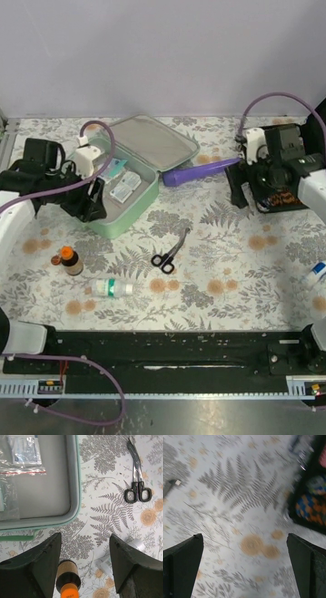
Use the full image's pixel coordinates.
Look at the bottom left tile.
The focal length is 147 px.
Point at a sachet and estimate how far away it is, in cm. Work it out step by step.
Position in the image: (25, 450)
Opposite edges: (11, 450), (39, 450)
Apparent span = 39 - 11 = 28 px
Actual span ≈ 4.8 cm
Distance from the camera = focal length · actual span / apparent span = 147 · 4.8 / 28 = 25.2 cm
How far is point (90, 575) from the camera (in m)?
0.33
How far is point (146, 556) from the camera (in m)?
0.09
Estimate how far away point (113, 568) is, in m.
0.12
